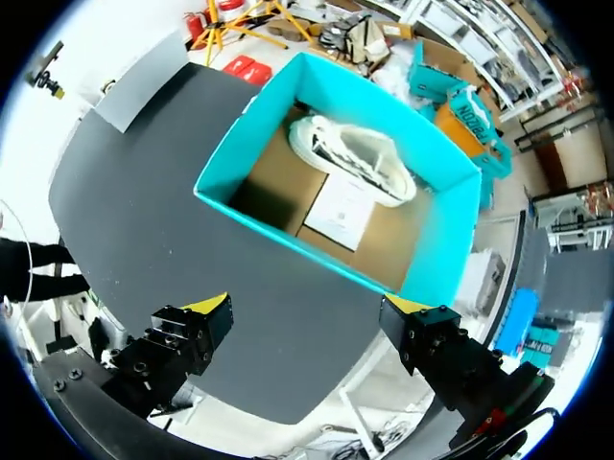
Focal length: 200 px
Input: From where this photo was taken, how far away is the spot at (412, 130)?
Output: roughly 0.300 m
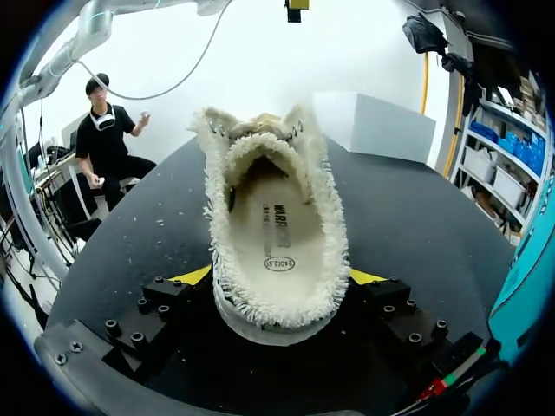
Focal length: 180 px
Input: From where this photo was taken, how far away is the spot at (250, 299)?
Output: roughly 0.069 m
